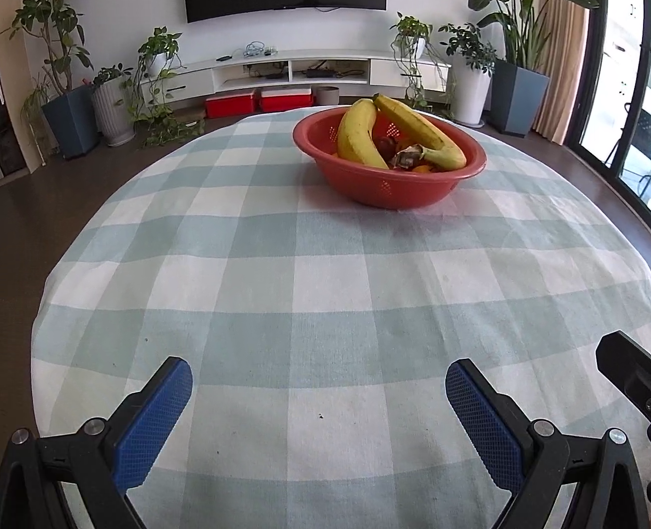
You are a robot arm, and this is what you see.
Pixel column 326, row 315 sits 0.20 m from the camera.
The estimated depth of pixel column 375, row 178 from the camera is 0.24 m.
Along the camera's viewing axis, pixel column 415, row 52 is 1.51 m out.
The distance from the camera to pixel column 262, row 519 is 0.11 m.
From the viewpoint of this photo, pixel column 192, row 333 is 0.19 m away.
